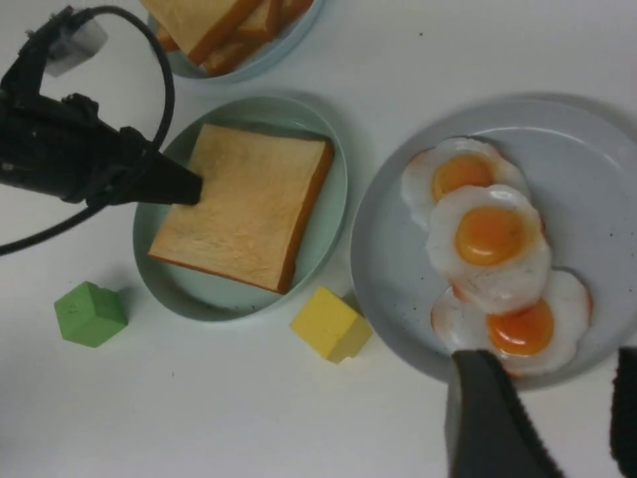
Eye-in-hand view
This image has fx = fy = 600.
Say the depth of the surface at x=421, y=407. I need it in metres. approx. 0.365 m
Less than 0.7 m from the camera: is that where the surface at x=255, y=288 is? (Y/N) Y
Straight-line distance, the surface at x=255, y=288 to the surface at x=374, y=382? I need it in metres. approx. 0.115 m
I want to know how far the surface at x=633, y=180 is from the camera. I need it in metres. approx. 0.353 m
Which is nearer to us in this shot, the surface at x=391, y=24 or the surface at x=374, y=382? the surface at x=374, y=382
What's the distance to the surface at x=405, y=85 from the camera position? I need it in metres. approx. 0.452 m
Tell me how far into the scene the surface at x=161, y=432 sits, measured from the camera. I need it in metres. approx. 0.435 m
